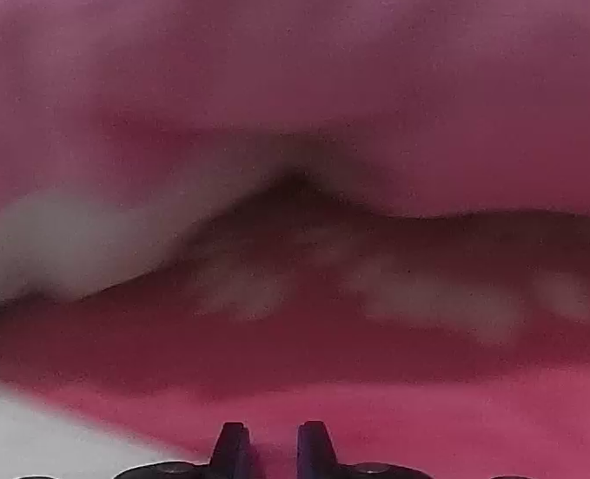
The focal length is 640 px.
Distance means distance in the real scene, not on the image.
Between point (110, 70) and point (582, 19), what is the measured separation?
0.091 m

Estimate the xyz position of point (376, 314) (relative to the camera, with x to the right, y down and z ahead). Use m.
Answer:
(0.021, 0.019, 0.166)

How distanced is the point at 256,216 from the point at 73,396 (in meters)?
0.077

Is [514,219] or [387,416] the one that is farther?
[514,219]

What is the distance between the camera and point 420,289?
0.170 metres

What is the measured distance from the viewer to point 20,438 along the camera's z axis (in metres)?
0.149

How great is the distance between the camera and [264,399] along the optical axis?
6.01 inches

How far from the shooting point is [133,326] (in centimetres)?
17.7

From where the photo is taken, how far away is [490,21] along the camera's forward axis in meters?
0.107

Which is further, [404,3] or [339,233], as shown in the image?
[339,233]

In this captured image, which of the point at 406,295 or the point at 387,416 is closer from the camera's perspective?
the point at 387,416

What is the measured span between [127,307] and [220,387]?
43mm

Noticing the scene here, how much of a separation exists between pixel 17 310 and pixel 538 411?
0.153 metres

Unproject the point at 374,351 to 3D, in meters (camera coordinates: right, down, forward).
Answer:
(0.020, 0.028, 0.158)

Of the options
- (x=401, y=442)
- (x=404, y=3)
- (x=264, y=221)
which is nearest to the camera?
(x=404, y=3)

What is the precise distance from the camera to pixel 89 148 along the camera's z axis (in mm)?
141

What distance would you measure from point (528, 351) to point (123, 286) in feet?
0.379

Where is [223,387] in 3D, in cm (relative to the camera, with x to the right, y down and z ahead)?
(-1.8, 3.7, 15.7)

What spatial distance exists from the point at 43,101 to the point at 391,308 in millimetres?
99

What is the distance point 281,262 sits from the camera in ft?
0.606

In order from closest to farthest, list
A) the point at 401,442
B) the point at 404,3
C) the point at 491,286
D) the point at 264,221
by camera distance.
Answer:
the point at 404,3 → the point at 401,442 → the point at 491,286 → the point at 264,221

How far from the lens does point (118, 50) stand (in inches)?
4.74

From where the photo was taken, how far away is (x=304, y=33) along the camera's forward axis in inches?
4.56
